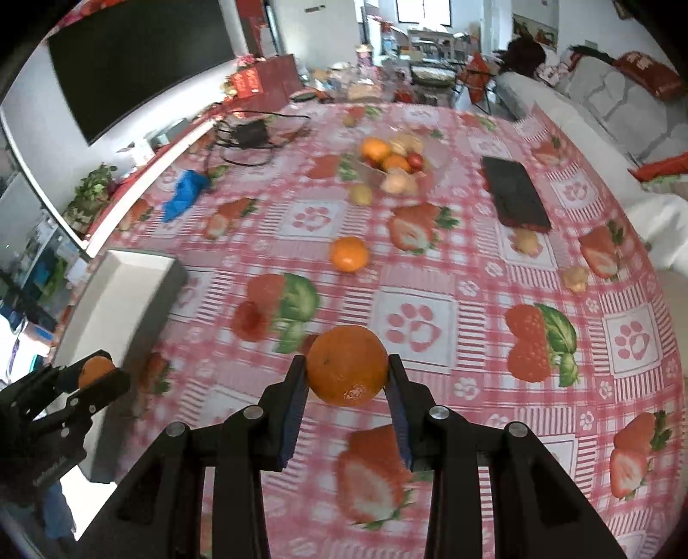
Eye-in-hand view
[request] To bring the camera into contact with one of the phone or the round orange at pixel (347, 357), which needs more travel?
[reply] The phone
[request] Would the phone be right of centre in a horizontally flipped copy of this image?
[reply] No
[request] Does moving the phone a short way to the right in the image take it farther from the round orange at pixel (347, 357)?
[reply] Yes
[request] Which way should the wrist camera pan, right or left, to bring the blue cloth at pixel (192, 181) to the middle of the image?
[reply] Left
